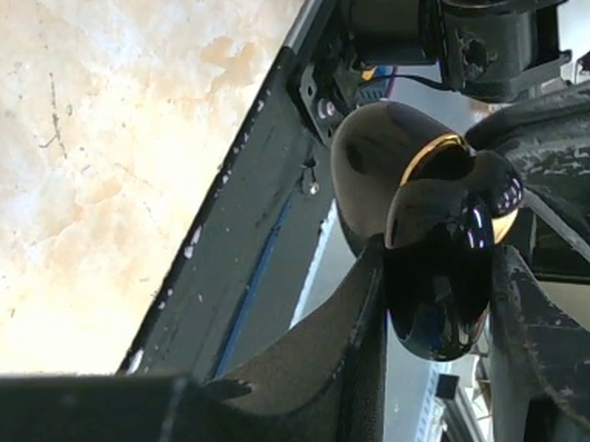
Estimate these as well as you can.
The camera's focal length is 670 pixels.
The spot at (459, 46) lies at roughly 41.1 cm from the camera.
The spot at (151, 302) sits 32.9 cm from the camera.
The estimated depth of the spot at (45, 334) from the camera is 27.6 cm.
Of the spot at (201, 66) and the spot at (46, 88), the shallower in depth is the spot at (46, 88).
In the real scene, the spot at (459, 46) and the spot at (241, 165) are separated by 15.8 cm, point to point.
